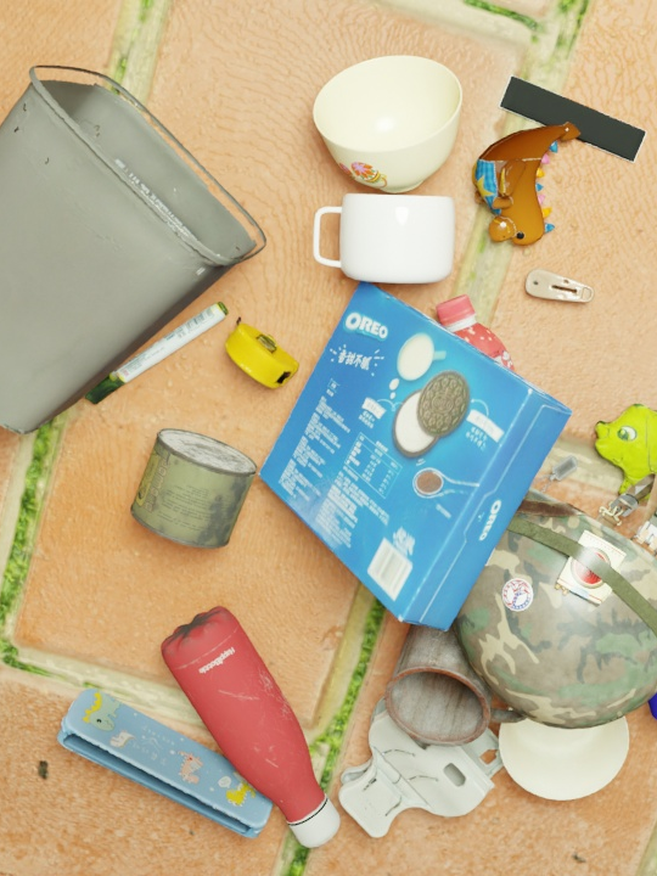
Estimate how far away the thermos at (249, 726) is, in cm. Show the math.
Opposite edges: (189, 622), (328, 840)
Physical size across the view ≈ 23.5 cm
Size in the image = sqrt((328 - 189)^2 + (840 - 622)^2) = 259 px
Focal length ≈ 1120 px
Distance = focal length * physical size / size in the image = 1120 * 23.5 / 259 = 101.6 cm
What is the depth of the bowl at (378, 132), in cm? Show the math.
Opposite edges: (312, 116), (460, 116)
Physical size across the view ≈ 12.0 cm
Size in the image = 460 - 312 = 148 px
Distance = focal length * physical size / size in the image = 1120 * 12.0 / 148 = 90.8 cm
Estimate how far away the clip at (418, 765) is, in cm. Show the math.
Opposite edges: (347, 768), (501, 768)
Physical size across the view ≈ 14.1 cm
Size in the image = 501 - 347 = 154 px
Distance = focal length * physical size / size in the image = 1120 * 14.1 / 154 = 102.5 cm
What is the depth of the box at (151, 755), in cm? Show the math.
Opposite edges: (67, 710), (270, 812)
Physical size across the view ≈ 20.8 cm
Size in the image = sqrt((270 - 67)^2 + (812 - 710)^2) = 227 px
Distance = focal length * physical size / size in the image = 1120 * 20.8 / 227 = 102.6 cm
